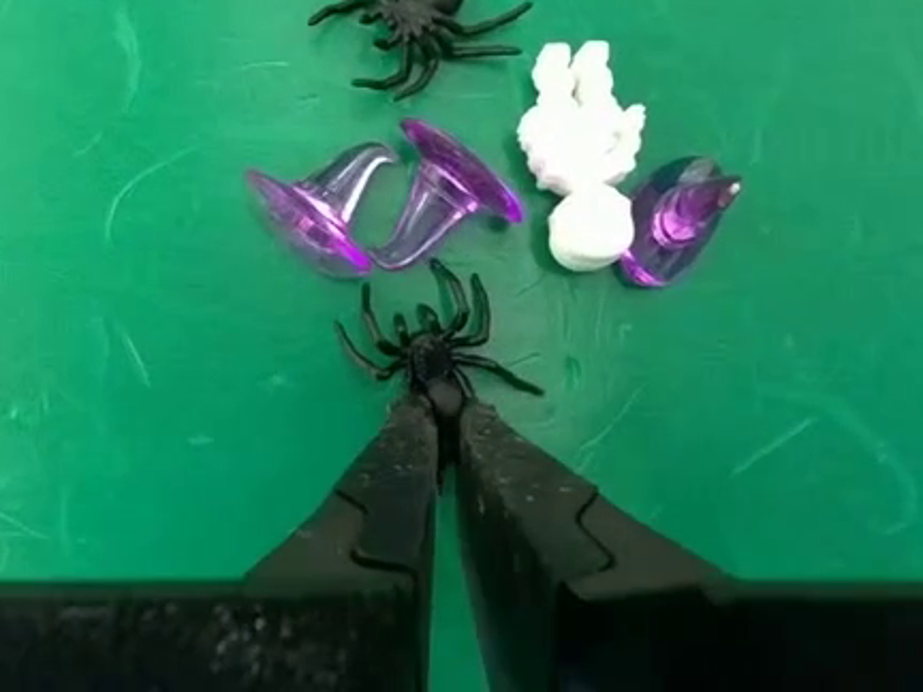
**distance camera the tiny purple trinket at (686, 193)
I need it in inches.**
around 4.4 in

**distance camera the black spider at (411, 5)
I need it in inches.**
around 4.5 in

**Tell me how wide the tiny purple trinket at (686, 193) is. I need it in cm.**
around 1.4 cm

